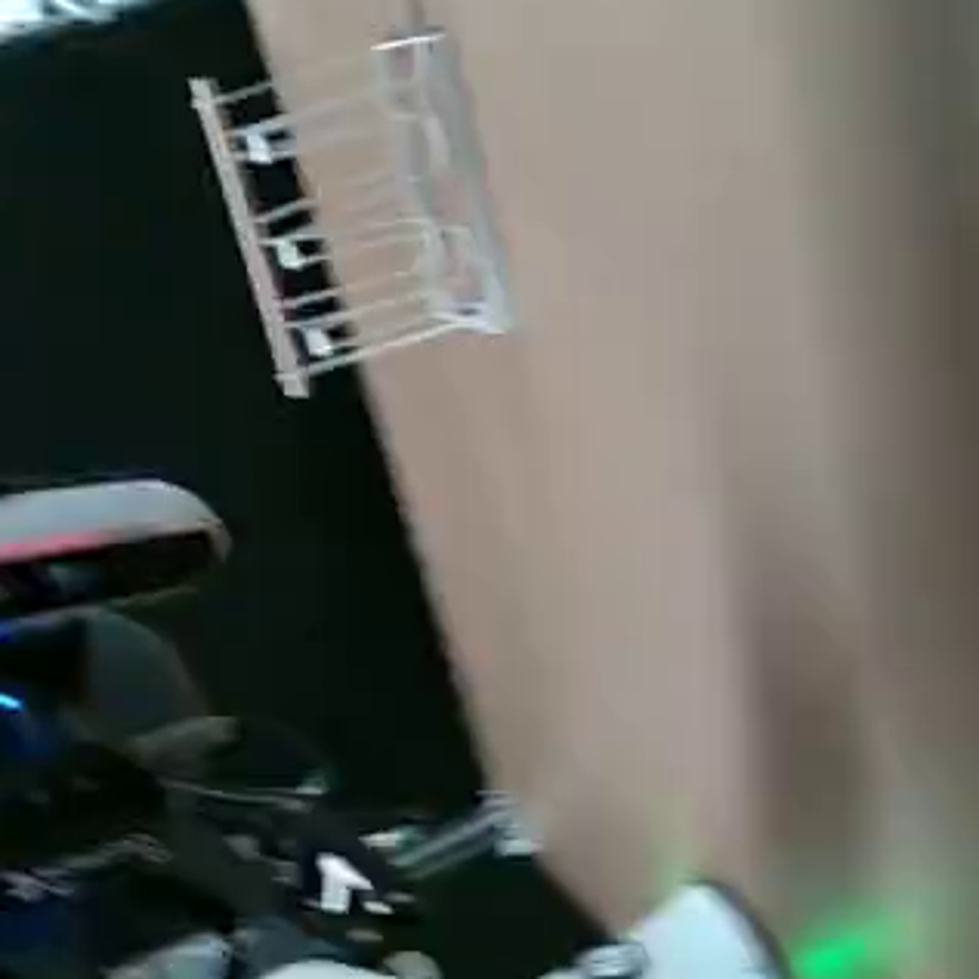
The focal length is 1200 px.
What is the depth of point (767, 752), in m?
0.85
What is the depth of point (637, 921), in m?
1.31
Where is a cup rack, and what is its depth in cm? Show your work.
Location: (399, 211)
Opposite edges: (321, 72), (404, 347)
Apparent size = sqrt((404 - 321)^2 + (347 - 72)^2) = 287 px
Actual size: about 27.0 cm
Distance = focal length * actual size / apparent size = 1200 * 27.0 / 287 = 112.9 cm
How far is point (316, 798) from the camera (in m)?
0.29
